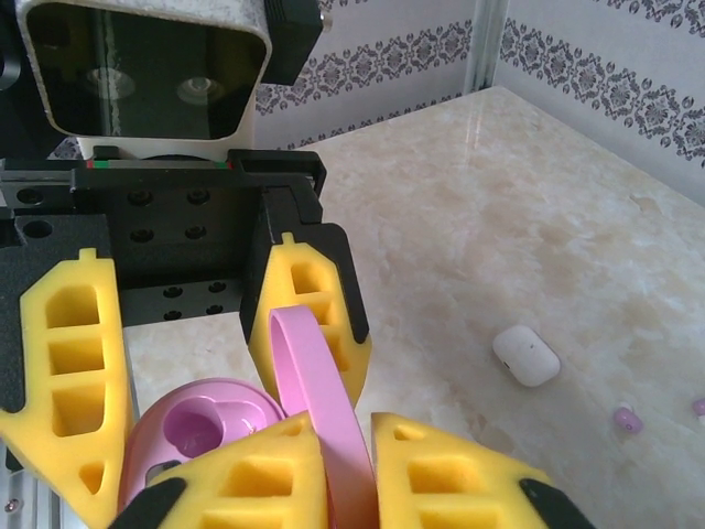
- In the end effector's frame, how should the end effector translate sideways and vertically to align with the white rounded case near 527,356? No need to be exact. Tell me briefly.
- Go 6 inches right and 7 inches down.
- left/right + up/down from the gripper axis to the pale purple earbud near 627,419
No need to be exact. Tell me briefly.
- Shift 9 inches right and 8 inches down.
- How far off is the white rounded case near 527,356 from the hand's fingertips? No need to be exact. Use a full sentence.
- Distance from the claw tips to the white rounded case near 527,356 is estimated at 14 inches.
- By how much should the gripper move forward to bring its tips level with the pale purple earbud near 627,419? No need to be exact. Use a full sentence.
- Moving straight along its axis, the tool tip reaches the level of the pale purple earbud near 627,419 after 8 inches.
